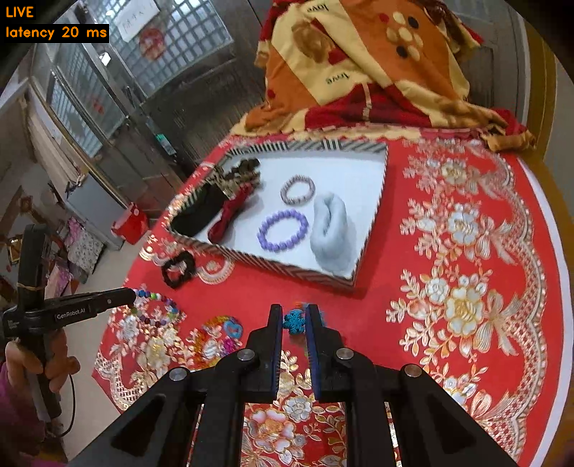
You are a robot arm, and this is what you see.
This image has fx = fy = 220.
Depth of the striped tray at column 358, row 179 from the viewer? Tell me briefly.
Looks like 30.3 cm.

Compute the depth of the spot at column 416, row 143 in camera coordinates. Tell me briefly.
The spot at column 416, row 143 sits about 31.5 cm away.

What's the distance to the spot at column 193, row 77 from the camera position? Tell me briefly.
Approximately 63.5 cm.

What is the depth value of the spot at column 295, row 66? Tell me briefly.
Roughly 40.7 cm.

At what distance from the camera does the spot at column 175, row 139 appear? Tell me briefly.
I'd estimate 101.6 cm.

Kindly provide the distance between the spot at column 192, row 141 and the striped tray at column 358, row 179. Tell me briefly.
The distance is about 106.7 cm.

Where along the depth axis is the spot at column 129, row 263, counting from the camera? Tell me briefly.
The camera is 189.6 cm from the spot at column 129, row 263.

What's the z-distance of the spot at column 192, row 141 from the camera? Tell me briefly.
Looks like 100.5 cm.

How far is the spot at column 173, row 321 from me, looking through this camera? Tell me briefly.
Its depth is about 28.1 cm.

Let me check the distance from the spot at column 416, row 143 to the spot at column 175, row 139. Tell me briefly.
Best guess: 120.9 cm.

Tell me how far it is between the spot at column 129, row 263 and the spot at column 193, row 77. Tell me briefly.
About 198.7 cm.

